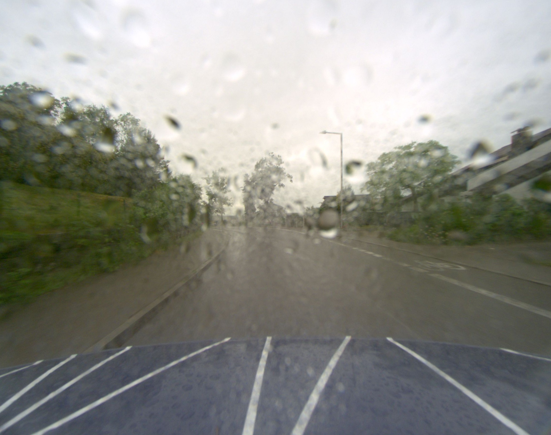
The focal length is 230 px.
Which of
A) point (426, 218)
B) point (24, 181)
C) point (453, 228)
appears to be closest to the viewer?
point (453, 228)

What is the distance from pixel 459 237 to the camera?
948cm

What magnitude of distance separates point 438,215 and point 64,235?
1322 centimetres

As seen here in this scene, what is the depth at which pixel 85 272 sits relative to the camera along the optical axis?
5626mm

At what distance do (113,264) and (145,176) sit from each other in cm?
1977

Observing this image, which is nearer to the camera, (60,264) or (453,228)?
(60,264)

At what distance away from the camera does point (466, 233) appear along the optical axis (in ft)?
31.2

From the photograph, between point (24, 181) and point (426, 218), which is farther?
point (24, 181)

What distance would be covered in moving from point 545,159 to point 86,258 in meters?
23.7

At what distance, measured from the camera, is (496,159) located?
1862 cm

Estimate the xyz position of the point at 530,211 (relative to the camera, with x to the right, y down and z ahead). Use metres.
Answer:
(12.06, -0.29, 11.42)

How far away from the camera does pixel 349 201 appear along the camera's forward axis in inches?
1116

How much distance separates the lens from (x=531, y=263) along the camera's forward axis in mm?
6604

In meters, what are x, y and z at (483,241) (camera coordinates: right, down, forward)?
(8.30, 0.98, 9.60)

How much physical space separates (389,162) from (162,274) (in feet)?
62.0

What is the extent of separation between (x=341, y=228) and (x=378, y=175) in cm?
548

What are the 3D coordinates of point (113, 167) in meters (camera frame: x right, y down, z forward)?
(-14.91, -4.60, 21.12)

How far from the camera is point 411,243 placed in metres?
10.9

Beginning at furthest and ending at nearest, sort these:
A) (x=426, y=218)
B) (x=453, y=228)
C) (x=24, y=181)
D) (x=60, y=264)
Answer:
(x=24, y=181) > (x=426, y=218) > (x=453, y=228) > (x=60, y=264)

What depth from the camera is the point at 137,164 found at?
939 inches

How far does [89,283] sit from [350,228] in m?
17.5

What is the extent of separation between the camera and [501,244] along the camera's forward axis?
9.47 metres

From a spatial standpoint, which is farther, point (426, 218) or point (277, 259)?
point (426, 218)
